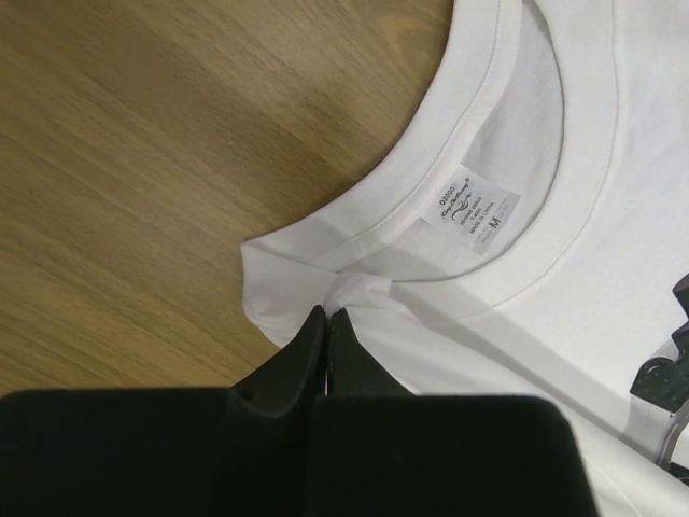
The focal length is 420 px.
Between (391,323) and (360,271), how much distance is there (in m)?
0.028

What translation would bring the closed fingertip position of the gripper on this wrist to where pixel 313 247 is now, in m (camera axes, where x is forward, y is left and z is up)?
(0.039, 0.009, 0.026)

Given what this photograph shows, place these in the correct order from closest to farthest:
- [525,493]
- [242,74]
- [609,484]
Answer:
[525,493] < [242,74] < [609,484]

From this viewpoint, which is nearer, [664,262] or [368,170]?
[368,170]

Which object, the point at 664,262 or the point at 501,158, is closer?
the point at 501,158

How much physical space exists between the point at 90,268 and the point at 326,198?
109mm

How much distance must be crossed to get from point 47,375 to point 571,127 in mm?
266

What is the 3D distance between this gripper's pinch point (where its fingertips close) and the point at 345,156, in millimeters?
71

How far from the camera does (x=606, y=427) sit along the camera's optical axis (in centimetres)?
23.6

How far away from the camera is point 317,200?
18.4 centimetres

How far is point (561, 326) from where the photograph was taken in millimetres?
211

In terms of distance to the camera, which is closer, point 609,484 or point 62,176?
point 62,176

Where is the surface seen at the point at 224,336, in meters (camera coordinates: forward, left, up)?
(0.202, 0.059, -0.035)

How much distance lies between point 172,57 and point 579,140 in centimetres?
17.1

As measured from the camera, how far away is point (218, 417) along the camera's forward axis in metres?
0.036

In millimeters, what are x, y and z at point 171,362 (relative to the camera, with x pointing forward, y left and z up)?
(204, 86, -48)

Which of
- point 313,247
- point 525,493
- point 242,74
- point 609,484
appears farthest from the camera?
point 609,484

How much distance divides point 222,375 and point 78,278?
7.9 cm

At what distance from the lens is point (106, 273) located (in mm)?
187

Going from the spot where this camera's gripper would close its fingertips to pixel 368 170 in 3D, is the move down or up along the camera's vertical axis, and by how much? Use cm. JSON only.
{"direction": "up", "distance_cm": 5.9}

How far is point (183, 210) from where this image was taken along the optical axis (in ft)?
0.592

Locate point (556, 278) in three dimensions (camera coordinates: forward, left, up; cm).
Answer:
(20.2, -10.1, -0.7)

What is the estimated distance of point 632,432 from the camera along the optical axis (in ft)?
0.783

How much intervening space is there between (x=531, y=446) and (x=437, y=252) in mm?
166

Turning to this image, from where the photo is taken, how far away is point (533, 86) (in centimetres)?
17.2

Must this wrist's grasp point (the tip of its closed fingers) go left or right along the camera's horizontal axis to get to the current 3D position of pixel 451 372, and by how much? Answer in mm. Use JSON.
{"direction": "right", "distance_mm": 54}

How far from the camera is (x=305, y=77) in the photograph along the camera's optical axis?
167mm
